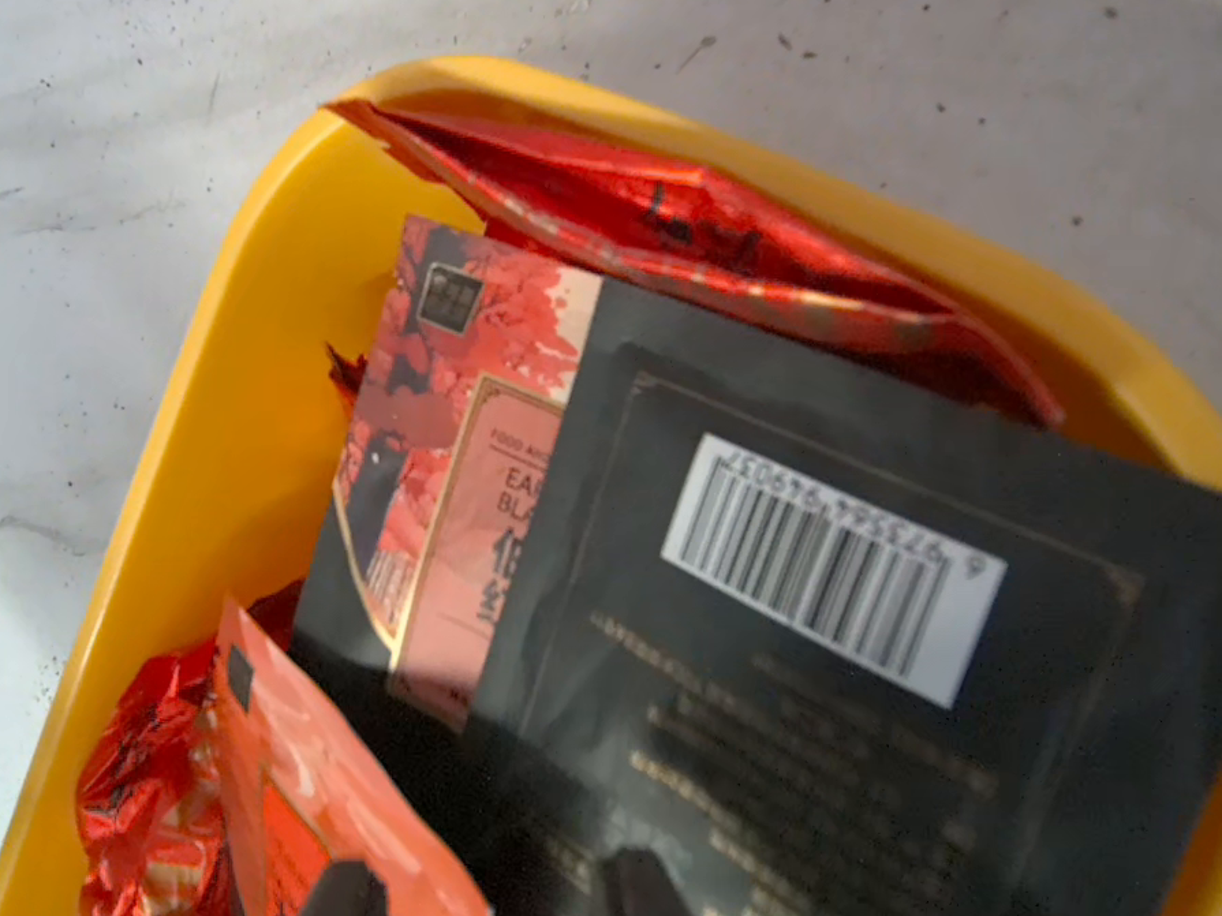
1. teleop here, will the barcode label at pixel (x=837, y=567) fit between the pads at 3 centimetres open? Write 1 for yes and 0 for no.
1
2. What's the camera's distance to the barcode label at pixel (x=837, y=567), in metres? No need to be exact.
Close to 0.11 metres.
